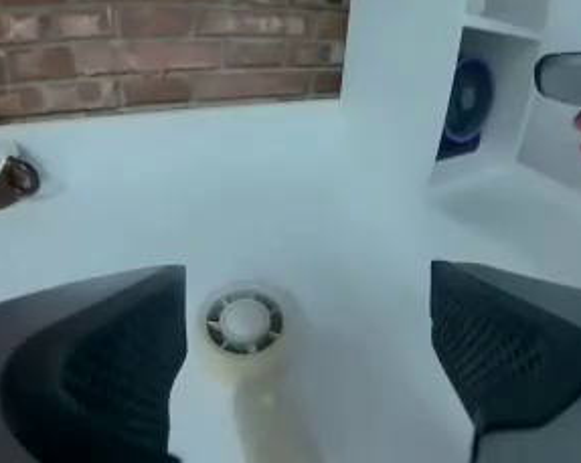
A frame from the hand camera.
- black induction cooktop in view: False
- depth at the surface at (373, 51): 419 millimeters
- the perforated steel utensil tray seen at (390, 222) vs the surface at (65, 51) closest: Can't see any perforated steel utensil tray
